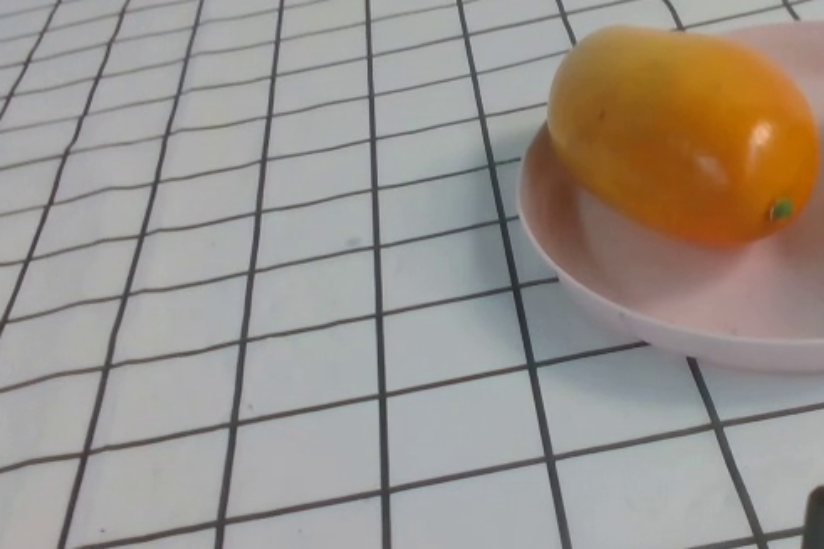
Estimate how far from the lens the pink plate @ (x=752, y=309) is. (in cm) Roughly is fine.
About 31 cm.
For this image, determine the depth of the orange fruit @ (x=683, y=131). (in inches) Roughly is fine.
About 12 in.
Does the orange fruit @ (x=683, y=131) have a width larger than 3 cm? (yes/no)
Yes.
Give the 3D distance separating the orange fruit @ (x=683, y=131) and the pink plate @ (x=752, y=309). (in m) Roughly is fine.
About 0.06 m.
